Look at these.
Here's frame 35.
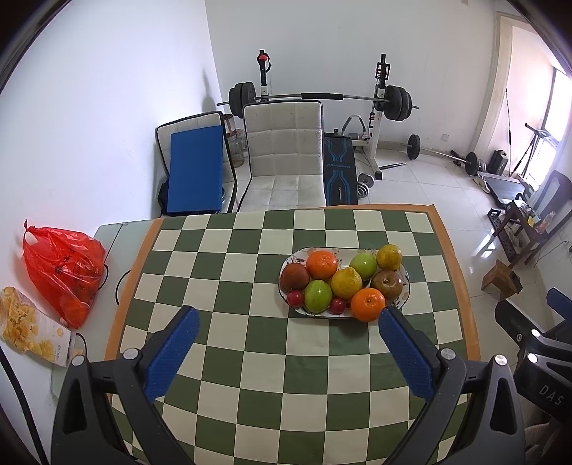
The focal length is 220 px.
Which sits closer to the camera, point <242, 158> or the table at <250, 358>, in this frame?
the table at <250, 358>
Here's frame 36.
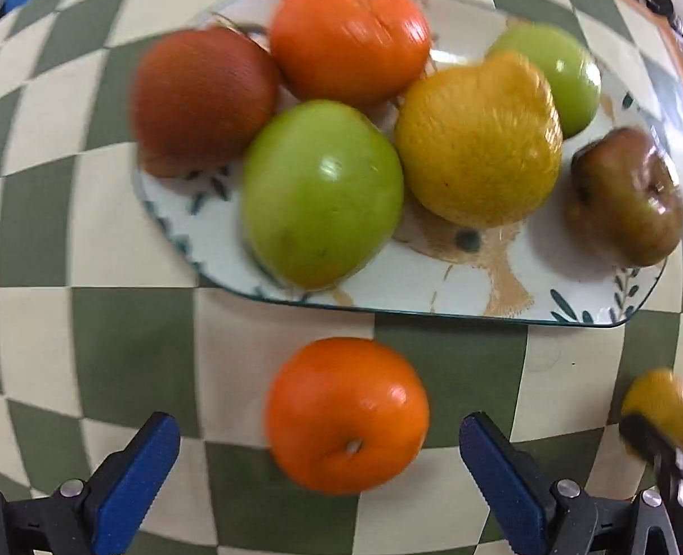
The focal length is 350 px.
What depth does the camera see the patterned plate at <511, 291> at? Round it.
~13 centimetres
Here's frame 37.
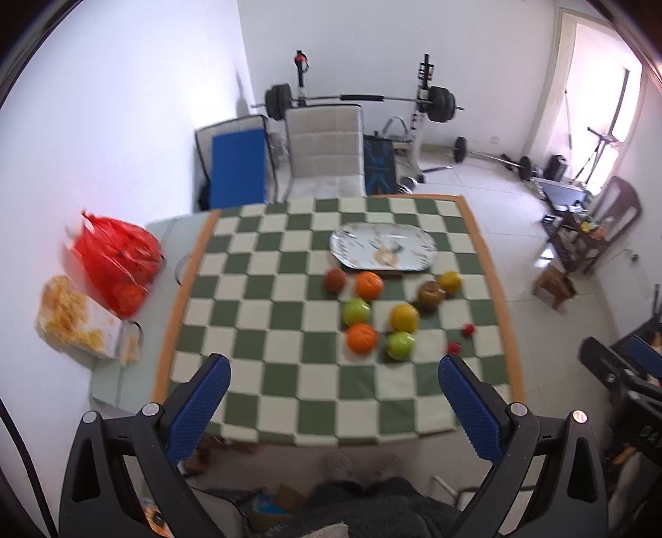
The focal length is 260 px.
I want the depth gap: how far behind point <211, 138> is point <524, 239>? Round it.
~54 centimetres
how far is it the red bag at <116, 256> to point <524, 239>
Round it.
~245 centimetres
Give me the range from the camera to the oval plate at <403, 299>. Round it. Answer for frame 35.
~39 centimetres
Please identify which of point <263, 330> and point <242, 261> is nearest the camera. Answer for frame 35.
point <263, 330>
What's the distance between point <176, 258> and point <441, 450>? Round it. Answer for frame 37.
~134 centimetres
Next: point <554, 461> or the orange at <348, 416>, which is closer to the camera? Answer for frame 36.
the orange at <348, 416>
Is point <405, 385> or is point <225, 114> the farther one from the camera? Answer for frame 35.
point <225, 114>
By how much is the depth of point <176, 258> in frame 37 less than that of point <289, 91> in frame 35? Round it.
105 centimetres
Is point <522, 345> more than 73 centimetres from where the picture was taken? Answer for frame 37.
yep
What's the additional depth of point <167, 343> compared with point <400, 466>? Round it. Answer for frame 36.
~4 centimetres
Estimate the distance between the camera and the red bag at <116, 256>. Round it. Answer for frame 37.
~52 centimetres
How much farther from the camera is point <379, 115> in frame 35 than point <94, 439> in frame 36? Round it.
145 centimetres
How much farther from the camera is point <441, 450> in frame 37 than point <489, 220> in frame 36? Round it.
81 centimetres
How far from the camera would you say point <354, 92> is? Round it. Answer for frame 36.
~11 centimetres
